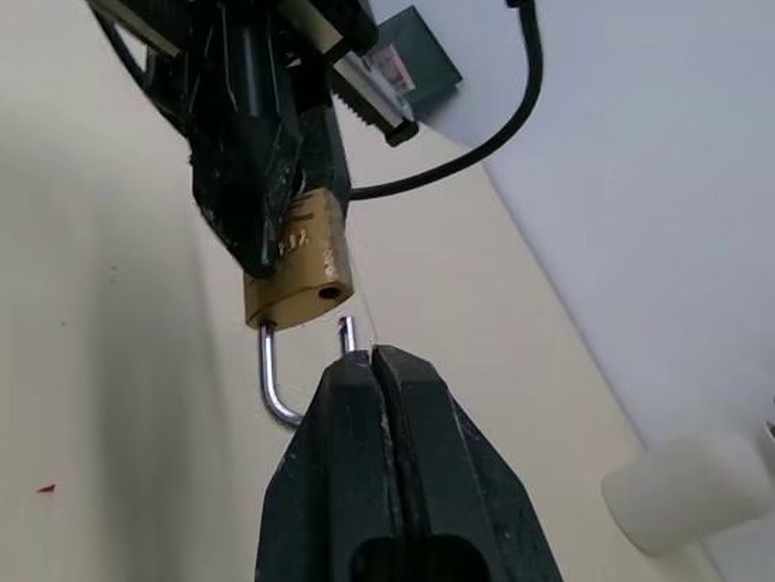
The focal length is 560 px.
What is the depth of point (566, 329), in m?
0.675
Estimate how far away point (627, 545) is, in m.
0.453
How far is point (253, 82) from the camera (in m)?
0.119
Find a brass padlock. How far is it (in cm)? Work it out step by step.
Pixel: (311, 281)
Edges: (288, 218), (302, 324)
Apparent size = √((302 − 288)² + (324 − 218)²) = 107 px
Physical size ≈ 2.3 cm
Distance from the camera = focal length × physical size / apparent size = 560 × 2.3 / 107 = 12.0 cm
